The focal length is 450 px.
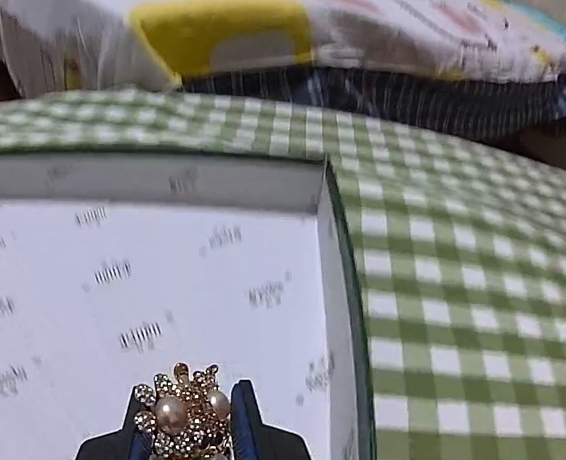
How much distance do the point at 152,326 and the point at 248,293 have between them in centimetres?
4.5

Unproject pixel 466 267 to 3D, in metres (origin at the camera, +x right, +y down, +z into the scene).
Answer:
(0.104, 0.018, 0.236)

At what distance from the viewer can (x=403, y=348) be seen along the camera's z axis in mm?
187

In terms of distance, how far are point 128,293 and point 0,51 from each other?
1738mm

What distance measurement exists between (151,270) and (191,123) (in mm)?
202

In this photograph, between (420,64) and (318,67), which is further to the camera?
(420,64)

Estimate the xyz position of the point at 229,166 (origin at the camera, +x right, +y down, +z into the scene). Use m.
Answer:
(-0.027, -0.034, 0.234)

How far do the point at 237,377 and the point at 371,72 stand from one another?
0.538m

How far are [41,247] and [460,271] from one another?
0.225 m

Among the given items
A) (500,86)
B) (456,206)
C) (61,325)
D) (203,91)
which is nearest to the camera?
(61,325)

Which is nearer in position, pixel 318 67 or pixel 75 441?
pixel 75 441

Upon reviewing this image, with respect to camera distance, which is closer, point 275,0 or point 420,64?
point 275,0

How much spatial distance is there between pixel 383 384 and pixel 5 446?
0.150 metres

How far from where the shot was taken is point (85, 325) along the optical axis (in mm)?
173

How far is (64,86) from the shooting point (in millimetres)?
616

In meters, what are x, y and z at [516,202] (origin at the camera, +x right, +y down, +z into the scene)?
(0.202, -0.029, 0.346)

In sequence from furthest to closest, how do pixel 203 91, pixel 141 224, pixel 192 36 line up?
pixel 203 91, pixel 192 36, pixel 141 224

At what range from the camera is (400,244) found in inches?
9.51

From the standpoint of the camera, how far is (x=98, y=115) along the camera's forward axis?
1.161 ft

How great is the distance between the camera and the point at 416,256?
0.237 m

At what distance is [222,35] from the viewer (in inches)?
17.78

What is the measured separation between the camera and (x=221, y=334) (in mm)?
178

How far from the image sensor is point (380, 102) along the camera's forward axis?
2.117 feet
